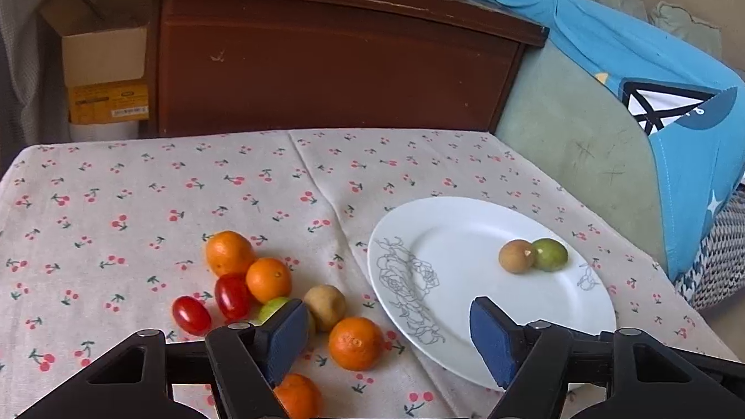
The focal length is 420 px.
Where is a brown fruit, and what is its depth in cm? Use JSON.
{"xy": [518, 254], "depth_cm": 31.9}
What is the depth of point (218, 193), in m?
0.319
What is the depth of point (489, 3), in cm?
54.8
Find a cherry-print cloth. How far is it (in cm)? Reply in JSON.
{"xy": [91, 237], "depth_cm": 24.2}
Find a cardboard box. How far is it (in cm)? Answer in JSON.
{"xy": [101, 46], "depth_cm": 40.4}
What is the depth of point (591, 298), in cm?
31.0
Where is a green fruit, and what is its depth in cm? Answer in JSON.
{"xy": [551, 254], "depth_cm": 32.7}
